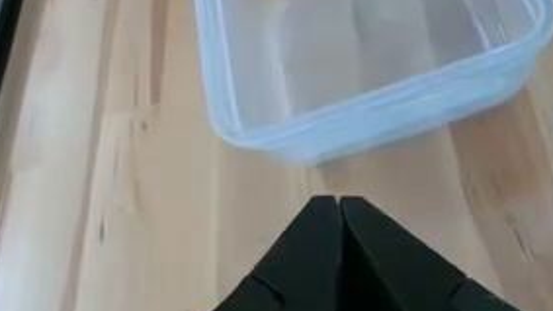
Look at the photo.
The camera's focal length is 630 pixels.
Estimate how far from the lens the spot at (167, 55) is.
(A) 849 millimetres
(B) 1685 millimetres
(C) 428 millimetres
C

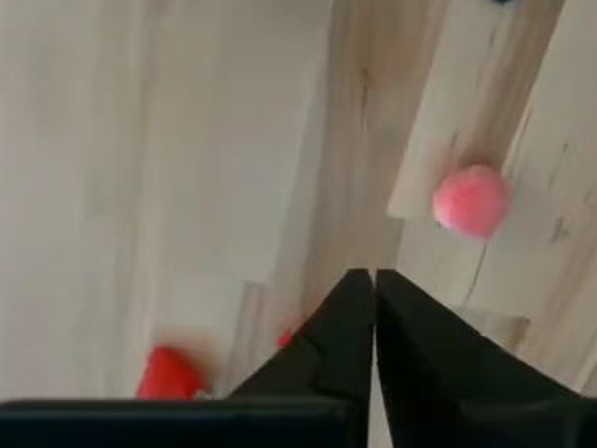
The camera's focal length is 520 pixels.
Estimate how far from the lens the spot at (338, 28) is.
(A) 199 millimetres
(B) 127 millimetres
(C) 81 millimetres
A

